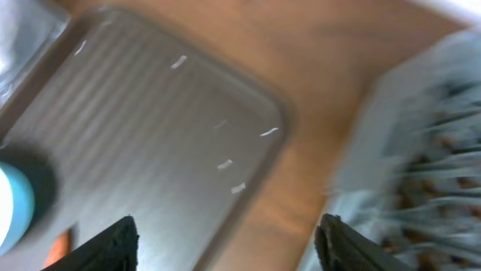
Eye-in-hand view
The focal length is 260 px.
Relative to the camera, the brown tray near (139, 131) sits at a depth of thirty-one centimetres.
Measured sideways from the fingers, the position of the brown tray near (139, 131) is ten centimetres left.
